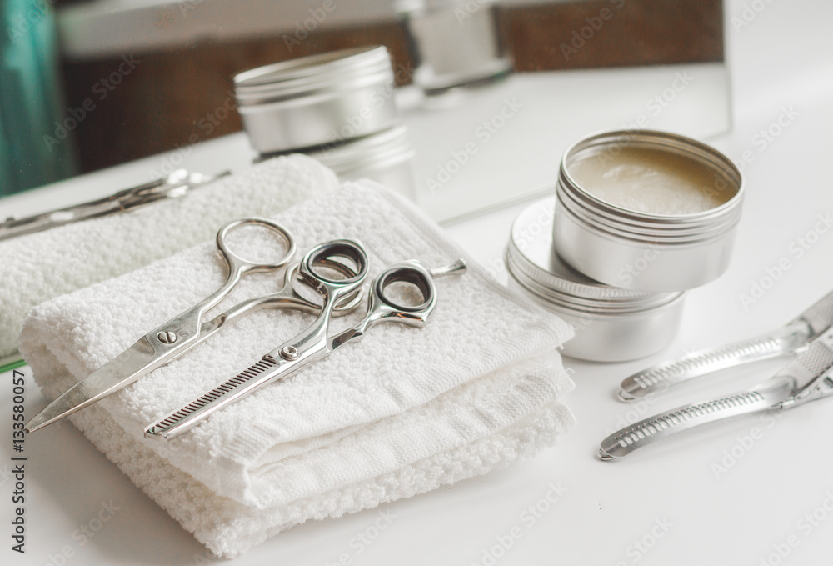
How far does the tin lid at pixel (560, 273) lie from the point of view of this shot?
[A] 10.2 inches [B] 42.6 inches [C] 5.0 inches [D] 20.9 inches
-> D
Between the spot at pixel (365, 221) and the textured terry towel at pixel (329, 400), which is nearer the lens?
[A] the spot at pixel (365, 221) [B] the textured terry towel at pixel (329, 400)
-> B
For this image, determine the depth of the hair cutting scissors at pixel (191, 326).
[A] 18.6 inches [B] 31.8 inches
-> A
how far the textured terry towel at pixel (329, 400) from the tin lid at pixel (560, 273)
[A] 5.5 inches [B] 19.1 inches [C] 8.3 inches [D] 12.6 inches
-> A
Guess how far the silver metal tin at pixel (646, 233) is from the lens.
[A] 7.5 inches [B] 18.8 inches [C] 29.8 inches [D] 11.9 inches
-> B
